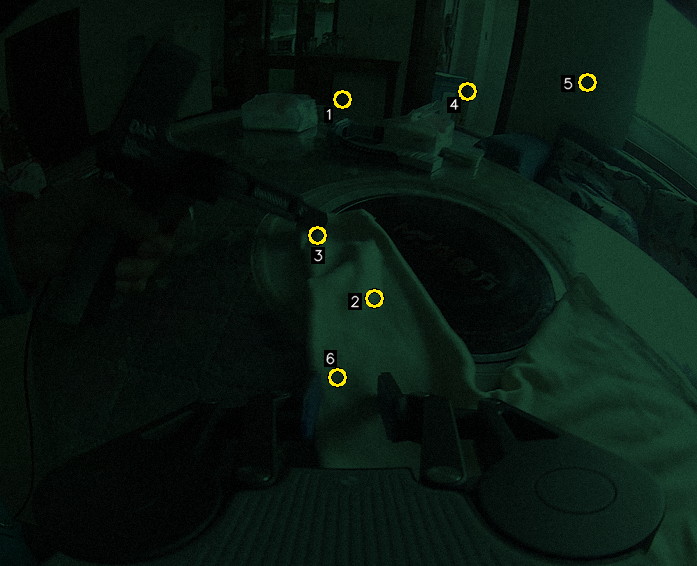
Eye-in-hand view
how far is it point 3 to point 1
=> About 269.5 centimetres.
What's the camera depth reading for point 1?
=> About 238.1 centimetres.
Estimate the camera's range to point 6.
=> About 17.4 centimetres.
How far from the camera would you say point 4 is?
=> About 326.3 centimetres.
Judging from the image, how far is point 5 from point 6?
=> About 218.8 centimetres.
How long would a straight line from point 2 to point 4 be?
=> About 430.1 centimetres.
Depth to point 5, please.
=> About 117.9 centimetres.
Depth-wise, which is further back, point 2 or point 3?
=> Point 3.
